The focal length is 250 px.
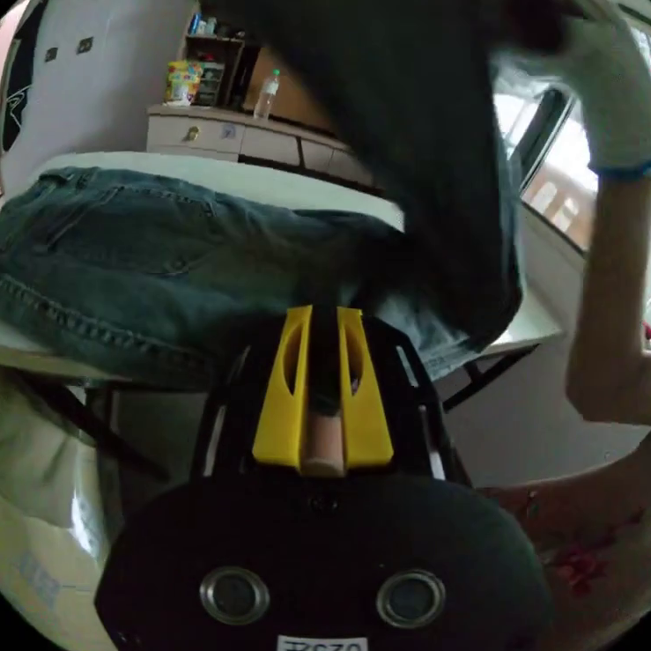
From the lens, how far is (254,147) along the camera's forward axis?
0.911m

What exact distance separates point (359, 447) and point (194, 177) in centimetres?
40.3

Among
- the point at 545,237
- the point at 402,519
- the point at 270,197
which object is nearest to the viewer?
the point at 402,519

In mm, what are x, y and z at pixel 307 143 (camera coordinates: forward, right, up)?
(958, -94, 846)

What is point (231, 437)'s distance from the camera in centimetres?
6.7

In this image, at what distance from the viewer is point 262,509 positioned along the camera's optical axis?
4.6cm

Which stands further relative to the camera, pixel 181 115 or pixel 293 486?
pixel 181 115

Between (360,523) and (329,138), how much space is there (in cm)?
133.9

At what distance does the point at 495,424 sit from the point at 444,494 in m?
1.120

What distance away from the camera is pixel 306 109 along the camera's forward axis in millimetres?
951

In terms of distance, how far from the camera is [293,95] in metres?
0.875

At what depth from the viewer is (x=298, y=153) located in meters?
0.992

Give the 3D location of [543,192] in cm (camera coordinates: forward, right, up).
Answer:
(78.7, 105.4, 62.5)

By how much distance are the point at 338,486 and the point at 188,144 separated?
1.259 m

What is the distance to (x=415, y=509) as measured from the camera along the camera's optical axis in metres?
0.044

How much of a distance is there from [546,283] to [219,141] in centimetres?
141.3

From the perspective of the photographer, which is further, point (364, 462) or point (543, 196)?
point (543, 196)

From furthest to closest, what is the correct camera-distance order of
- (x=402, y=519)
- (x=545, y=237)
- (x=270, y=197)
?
(x=545, y=237) > (x=270, y=197) > (x=402, y=519)

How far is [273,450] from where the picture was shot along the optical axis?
0.064 metres

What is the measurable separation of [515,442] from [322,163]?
60.37 inches

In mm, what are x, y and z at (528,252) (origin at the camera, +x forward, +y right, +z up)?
(677, 732, 252)

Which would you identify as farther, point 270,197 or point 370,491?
point 270,197

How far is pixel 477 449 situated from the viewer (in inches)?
35.99
